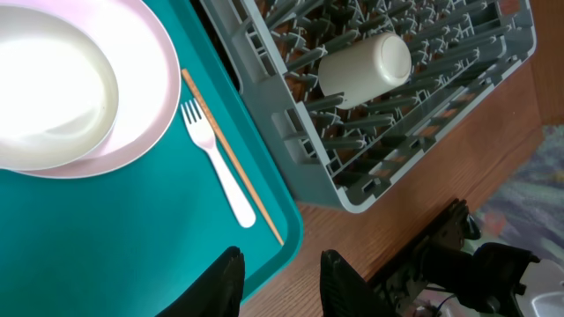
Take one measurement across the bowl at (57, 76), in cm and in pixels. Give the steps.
True span ≈ 12.3 cm
Edge pixels: (59, 18), (59, 165)
Span in pixels = 165 - 18 = 147 px
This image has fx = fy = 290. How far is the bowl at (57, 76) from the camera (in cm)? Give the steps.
Distance from the camera = focal length · true span / span in pixels = 290 · 12.3 / 147 = 24.3 cm
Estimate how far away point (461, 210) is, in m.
0.53
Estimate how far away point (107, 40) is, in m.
0.27
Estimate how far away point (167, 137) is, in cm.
30.2
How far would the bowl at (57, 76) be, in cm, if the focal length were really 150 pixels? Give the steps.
Distance from the camera = focal length · true span / span in pixels = 150 · 12.3 / 147 = 12.6 cm
